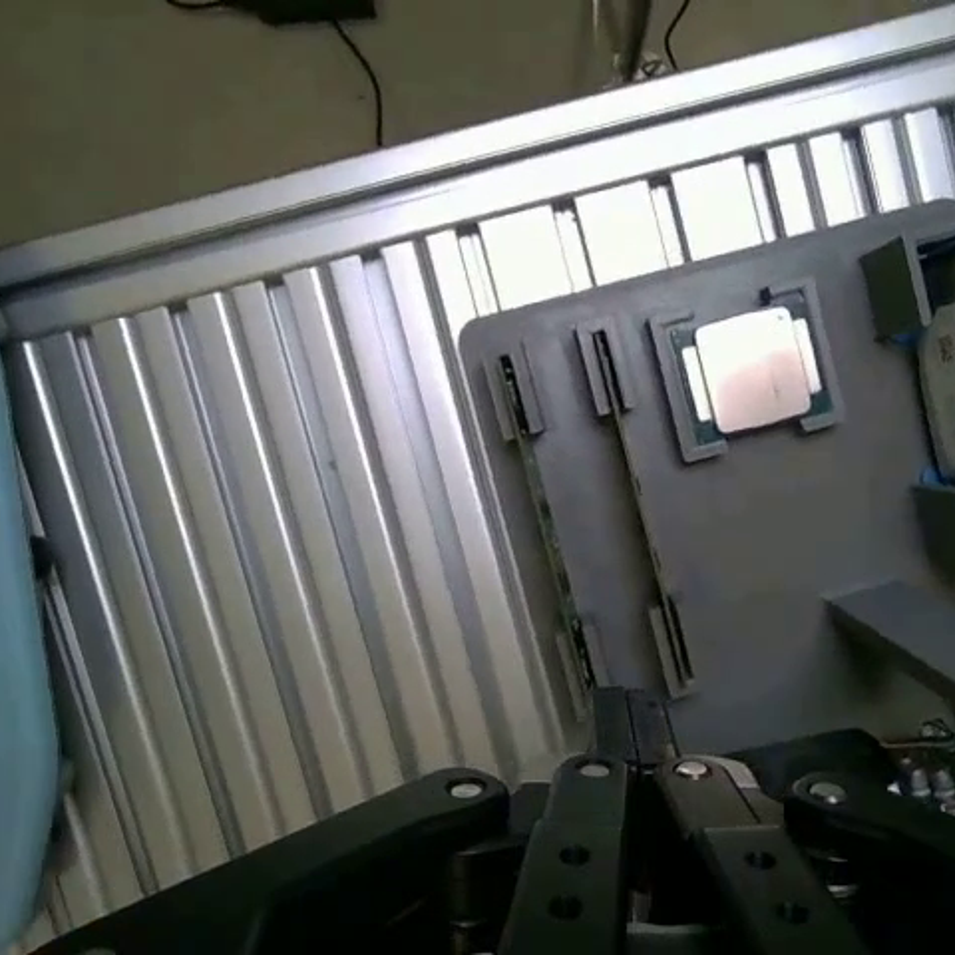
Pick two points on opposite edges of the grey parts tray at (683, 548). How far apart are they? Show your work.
True size ≈ 17.2 cm
Opposite edges: (516, 560), (930, 459)
Size in the image = √((930 − 516)² + (560 − 459)²) = 426 px
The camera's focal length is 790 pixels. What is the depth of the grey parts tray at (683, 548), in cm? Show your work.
Depth = focal length × true size / size in the image = 790 × 17.2 / 426 = 31.9 cm
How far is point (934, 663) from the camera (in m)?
0.228
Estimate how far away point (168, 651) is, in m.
0.322
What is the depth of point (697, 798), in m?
0.103
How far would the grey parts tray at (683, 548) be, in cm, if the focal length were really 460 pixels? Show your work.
Depth = focal length × true size / size in the image = 460 × 17.2 / 426 = 18.6 cm
